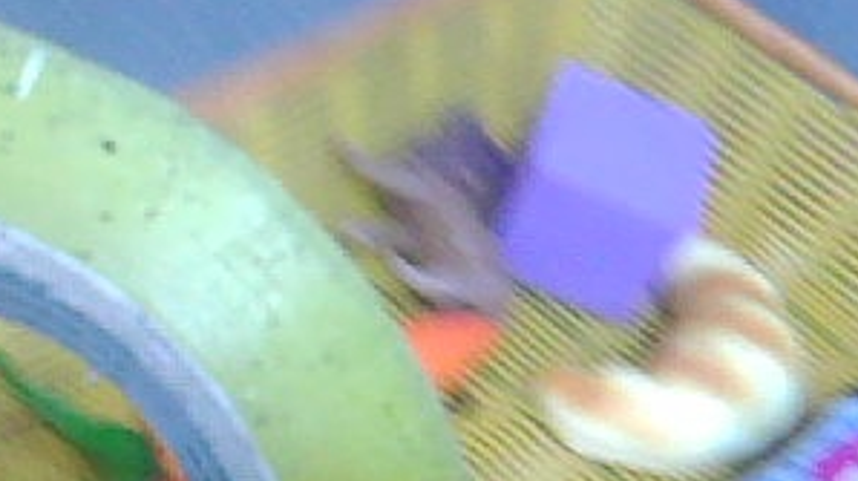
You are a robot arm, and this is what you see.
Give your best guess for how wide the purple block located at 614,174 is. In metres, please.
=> Best guess: 0.066 metres.
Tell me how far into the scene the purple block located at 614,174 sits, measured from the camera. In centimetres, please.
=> 50.4 centimetres, roughly.
